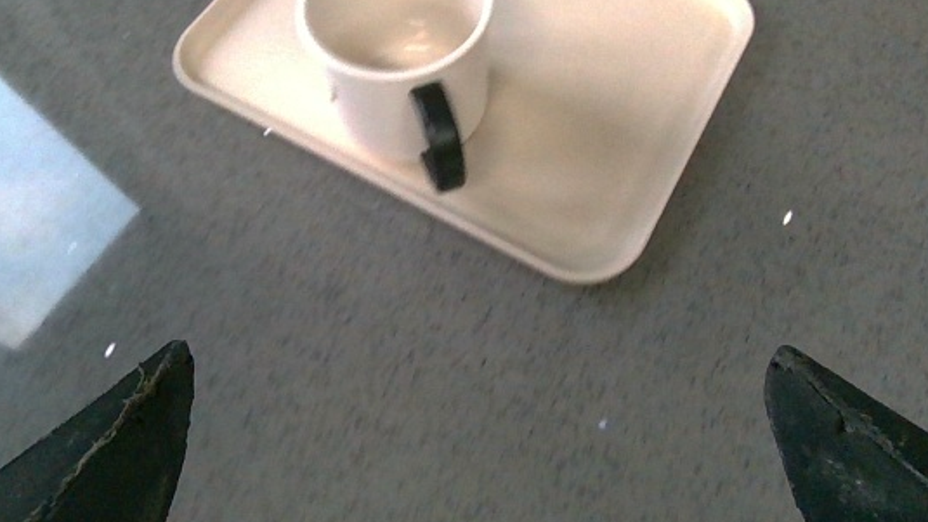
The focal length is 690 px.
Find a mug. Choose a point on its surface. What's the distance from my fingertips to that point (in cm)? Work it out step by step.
Where the fingertips would meet: pixel (478, 364), depth: about 10.0 cm
Mug: pixel (394, 11), depth: about 35.6 cm
Ahead = object depth - fingertip depth = 35.6 - 10.0 = 25.6 cm
Right of the fingertips: about -2.3 cm
Down from the fingertips: about -12.5 cm
Straight-line distance = sqrt(ahead^2 + right^2 + down^2) = sqrt(25.6^2 + (-2.3)^2 + (-12.5)^2) = 28.6 cm
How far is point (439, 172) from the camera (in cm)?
31.6
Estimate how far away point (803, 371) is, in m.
0.091
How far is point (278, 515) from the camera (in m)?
0.290
